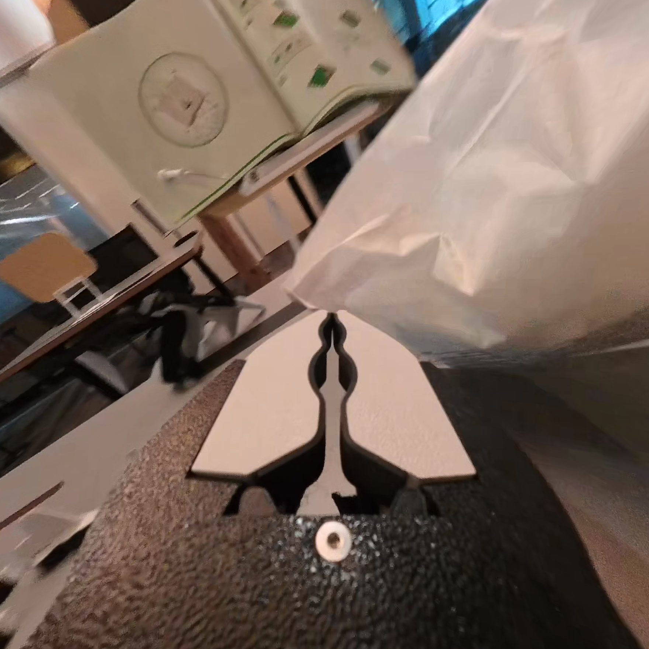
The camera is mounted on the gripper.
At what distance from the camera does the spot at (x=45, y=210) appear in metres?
About 3.142 m.
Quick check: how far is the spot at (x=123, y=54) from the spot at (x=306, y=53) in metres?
About 0.178 m.
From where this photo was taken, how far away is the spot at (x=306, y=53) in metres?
About 0.329 m.
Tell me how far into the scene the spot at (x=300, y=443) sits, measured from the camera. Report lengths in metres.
About 0.069 m.
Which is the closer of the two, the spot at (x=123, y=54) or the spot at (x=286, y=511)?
The spot at (x=286, y=511).
